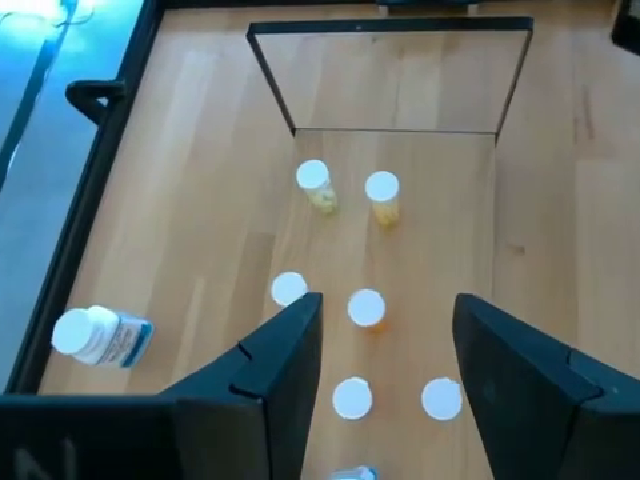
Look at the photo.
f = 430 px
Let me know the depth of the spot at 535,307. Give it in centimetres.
Roughly 38.2 cm.
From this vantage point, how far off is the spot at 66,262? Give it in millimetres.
Roughly 502 mm.
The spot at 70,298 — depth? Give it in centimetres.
Roughly 50.1 cm.
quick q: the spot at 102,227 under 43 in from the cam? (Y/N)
Y.
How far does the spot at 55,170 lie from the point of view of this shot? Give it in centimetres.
Roughly 173.3 cm.
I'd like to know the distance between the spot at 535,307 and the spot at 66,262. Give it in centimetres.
Roughly 49.9 cm.
